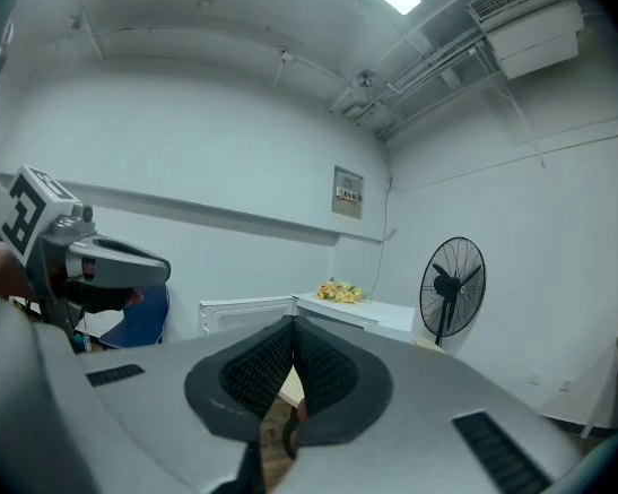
- closest between the point at (301,165) and the point at (409,330): The point at (409,330).
- camera-to-point at (313,148) distance: 1.66 m.
- the point at (280,192) camera distance: 1.49 m.
- true distance the point at (275,314) to the point at (303,74): 2.21 m.
- camera-nearest of the point at (346,305) and the point at (303,74): The point at (346,305).
- distance from camera to the point at (275,314): 0.61 m.
- Euclidean the point at (409,330)–the point at (313,148): 1.80 m.
